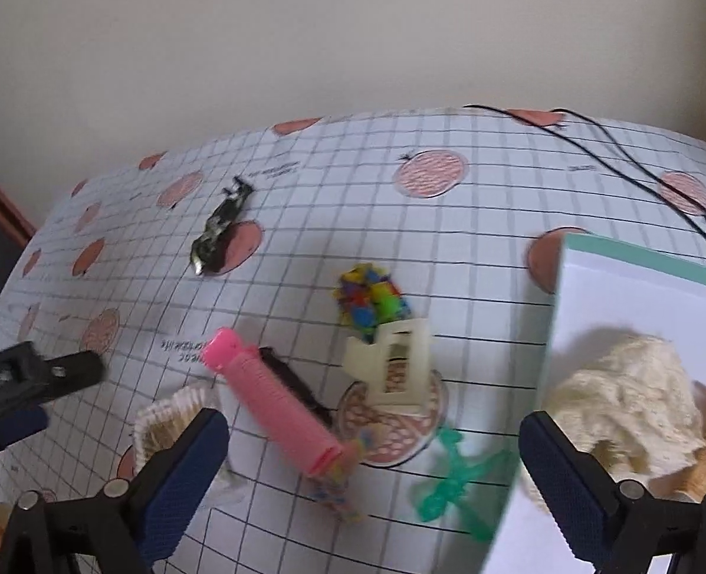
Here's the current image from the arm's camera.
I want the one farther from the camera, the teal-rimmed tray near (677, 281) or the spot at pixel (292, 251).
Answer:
the spot at pixel (292, 251)
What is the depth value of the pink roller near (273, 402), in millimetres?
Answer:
175 mm
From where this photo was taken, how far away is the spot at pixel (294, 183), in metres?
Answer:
0.362 m
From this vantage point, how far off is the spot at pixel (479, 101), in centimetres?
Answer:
38.7 cm
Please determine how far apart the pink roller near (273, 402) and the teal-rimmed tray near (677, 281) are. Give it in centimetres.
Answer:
27.8 cm
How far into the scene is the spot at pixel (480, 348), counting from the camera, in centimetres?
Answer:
21.5 cm
